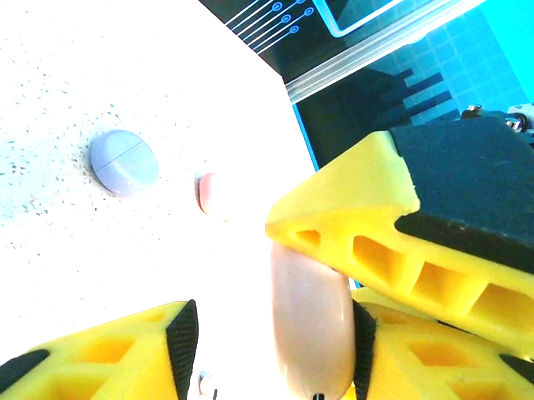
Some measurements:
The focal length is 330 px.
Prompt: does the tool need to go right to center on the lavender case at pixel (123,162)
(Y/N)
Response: N.

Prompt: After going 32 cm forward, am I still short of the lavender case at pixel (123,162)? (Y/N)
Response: N.

